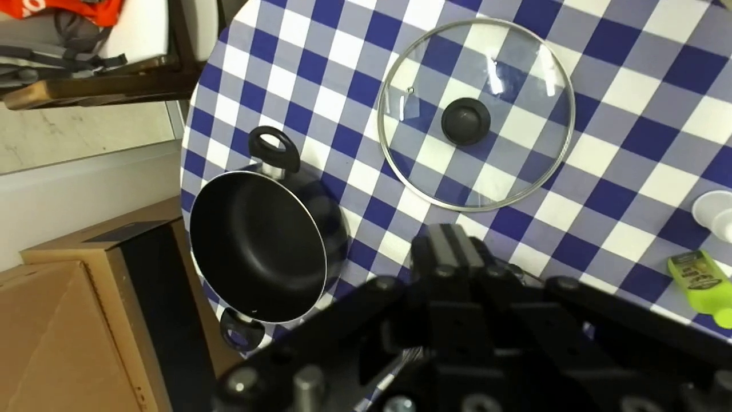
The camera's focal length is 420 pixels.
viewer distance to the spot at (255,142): 57.4 centimetres
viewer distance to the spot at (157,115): 181.6 centimetres
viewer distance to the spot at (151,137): 186.7 centimetres
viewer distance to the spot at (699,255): 48.5 centimetres
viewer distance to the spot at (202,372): 116.7 centimetres
